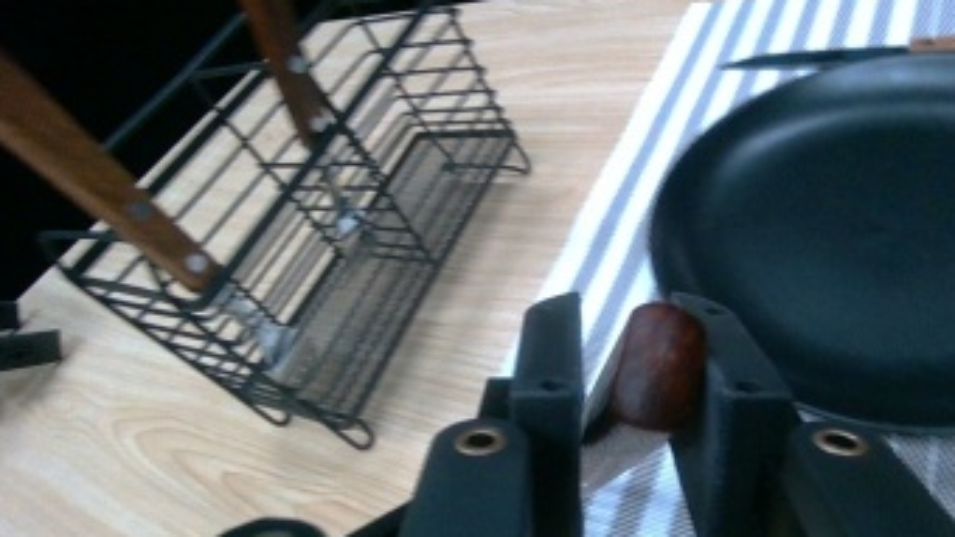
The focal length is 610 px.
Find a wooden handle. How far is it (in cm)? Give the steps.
Location: (15, 113)
Edge pixels: (56, 184), (97, 142)
Size in the image = √((97 − 56)² + (184 − 142)²) = 59 px
Physical size ≈ 1.6 cm
Distance = focal length × physical size / size in the image = 610 × 1.6 / 59 = 16.5 cm
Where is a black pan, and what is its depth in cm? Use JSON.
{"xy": [908, 209], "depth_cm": 27.4}
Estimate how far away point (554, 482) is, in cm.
7.7
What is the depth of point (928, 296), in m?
0.246
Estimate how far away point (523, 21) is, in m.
0.532
